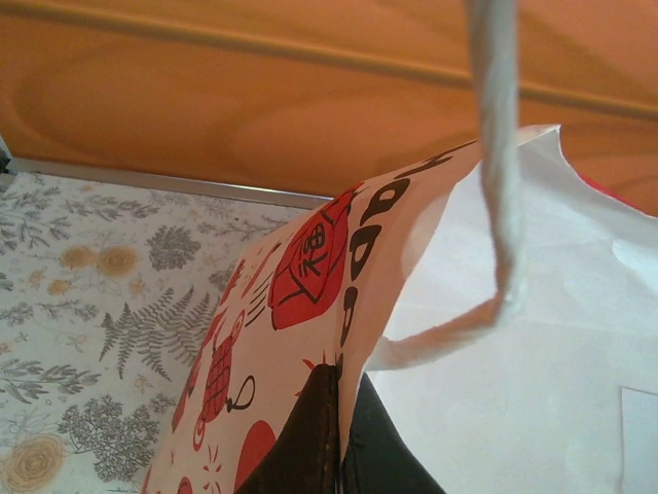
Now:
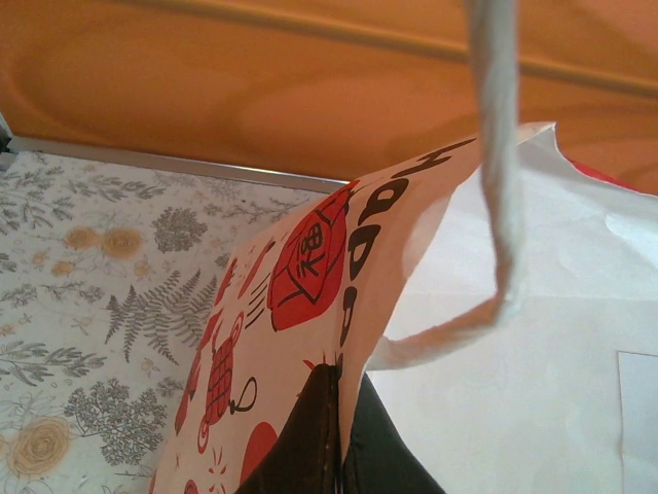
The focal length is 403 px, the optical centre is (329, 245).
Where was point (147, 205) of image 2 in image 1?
[142, 224]
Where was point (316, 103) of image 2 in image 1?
[306, 124]
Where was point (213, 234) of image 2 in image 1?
[206, 251]
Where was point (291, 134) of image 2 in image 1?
[283, 153]
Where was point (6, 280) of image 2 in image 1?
[3, 299]
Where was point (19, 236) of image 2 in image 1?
[16, 255]
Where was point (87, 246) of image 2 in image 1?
[83, 265]
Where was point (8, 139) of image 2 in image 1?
[7, 160]
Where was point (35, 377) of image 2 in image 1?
[30, 394]
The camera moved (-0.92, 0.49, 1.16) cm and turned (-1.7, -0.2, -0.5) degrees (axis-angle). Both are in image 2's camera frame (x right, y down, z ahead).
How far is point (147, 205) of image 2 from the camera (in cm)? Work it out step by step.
Same point in image 1: (142, 224)
Lens distortion: small
Corrected for the turn = (142, 224) rotated by (1.7, 0.2, 0.5) degrees = (144, 210)
Parallax in y = 210 − 205 = 5 px, too small to triangulate
Estimated depth ≈ 45.6 cm
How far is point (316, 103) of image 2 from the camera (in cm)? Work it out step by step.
Same point in image 1: (306, 124)
Lens distortion: small
Corrected for the turn = (306, 124) rotated by (1.7, 0.2, 0.5) degrees = (308, 111)
Parallax in x = 308 − 316 = -8 px, too small to triangulate
Estimated depth ≈ 46.7 cm
